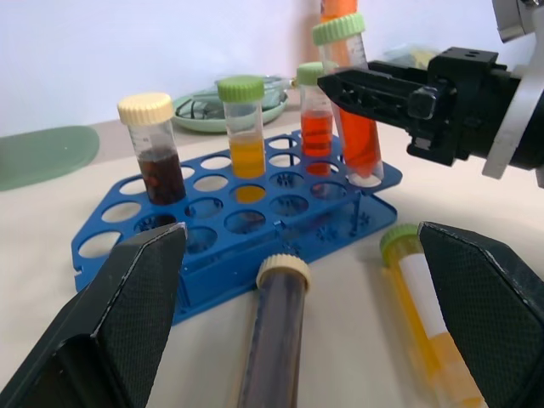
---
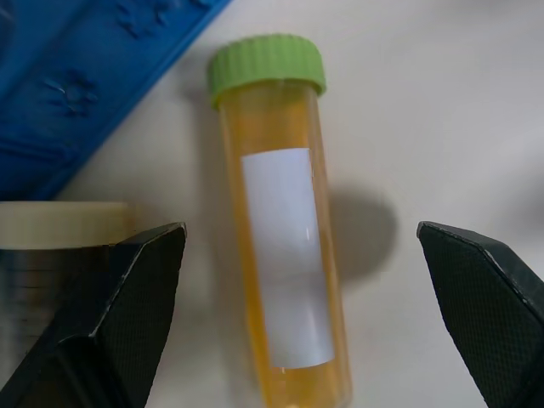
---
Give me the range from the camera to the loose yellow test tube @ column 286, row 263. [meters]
0.093 m.
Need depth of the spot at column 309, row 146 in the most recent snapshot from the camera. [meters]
0.096 m.
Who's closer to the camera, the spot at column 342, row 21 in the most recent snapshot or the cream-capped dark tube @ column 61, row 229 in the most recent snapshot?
The cream-capped dark tube @ column 61, row 229 in the most recent snapshot.
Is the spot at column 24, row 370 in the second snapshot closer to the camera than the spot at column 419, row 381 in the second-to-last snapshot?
Yes.
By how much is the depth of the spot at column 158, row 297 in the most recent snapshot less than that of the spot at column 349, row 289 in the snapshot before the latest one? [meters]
0.153 m.
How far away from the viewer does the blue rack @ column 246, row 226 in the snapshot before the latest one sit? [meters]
0.230 m.
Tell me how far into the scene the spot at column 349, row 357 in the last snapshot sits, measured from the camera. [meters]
0.107 m.
